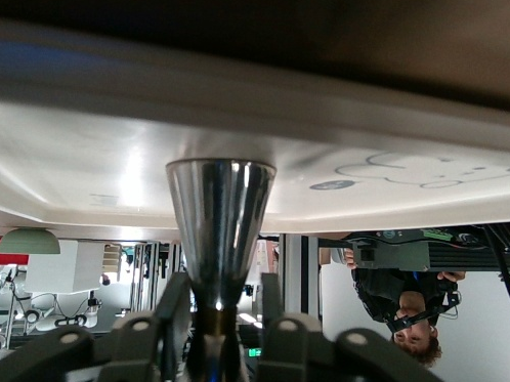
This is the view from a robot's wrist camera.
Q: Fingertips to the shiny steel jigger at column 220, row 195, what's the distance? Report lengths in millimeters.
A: 64
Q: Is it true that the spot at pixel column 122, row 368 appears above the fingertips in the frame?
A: no
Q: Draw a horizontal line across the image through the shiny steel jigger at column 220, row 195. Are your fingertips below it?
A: yes
